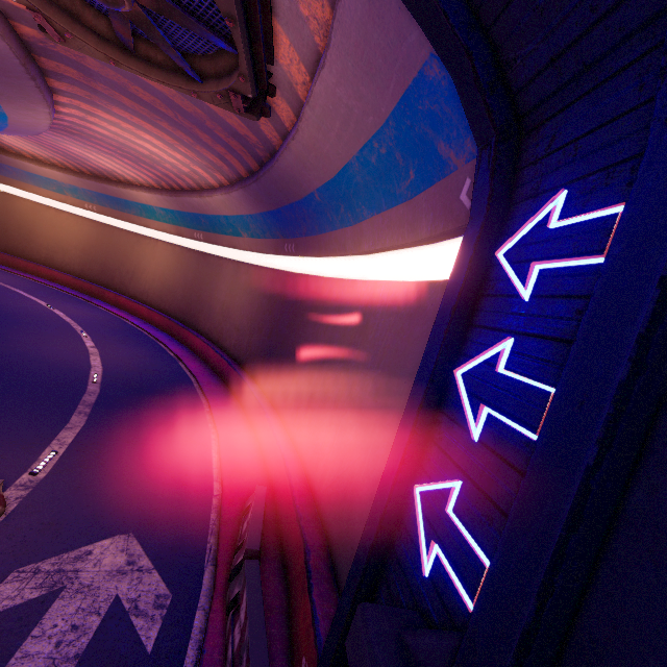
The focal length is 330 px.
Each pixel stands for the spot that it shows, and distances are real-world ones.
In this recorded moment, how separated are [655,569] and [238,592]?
7.32m

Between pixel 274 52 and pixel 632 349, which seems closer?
pixel 632 349

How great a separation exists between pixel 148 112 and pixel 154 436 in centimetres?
1324

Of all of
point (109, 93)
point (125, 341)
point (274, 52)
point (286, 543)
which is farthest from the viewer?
point (125, 341)

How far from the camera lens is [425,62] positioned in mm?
4773

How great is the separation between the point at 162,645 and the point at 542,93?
9.84 m

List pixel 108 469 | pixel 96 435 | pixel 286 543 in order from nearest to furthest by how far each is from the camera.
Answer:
pixel 286 543, pixel 108 469, pixel 96 435

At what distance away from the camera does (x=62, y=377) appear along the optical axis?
14922 mm

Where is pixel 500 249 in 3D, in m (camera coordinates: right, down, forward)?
(1.88, -0.94, 3.75)

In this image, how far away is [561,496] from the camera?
6.49 ft

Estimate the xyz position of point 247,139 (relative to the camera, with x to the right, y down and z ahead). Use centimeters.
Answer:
(-334, -756, 1297)

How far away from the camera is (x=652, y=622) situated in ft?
5.39

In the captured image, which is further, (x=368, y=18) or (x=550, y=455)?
(x=368, y=18)

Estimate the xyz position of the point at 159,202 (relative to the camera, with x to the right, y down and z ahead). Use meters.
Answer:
(-14.82, -11.17, 28.48)

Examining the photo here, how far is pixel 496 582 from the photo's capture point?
88.0 inches

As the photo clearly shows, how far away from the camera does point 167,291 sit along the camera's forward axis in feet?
100

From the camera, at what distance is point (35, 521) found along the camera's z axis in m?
7.58

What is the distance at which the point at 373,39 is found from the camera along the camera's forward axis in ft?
16.7

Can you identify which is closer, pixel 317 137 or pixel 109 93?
pixel 317 137

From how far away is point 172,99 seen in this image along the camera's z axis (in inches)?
480

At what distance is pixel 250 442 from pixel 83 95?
16.0 meters

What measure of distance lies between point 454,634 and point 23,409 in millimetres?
14897

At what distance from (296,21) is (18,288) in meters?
34.7
